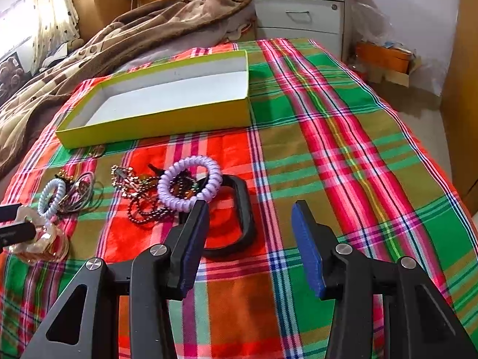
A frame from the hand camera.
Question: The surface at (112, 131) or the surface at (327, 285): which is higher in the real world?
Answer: The surface at (327, 285) is higher.

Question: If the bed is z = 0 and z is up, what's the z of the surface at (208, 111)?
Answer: Its height is 2.3 cm.

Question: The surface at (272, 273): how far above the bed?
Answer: It's 0.0 cm up.

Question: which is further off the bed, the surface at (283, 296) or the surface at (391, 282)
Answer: The surface at (391, 282) is higher.

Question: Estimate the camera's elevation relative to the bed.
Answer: The camera is at 14.5 cm.

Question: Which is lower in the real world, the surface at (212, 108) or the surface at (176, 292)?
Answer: The surface at (212, 108) is lower.

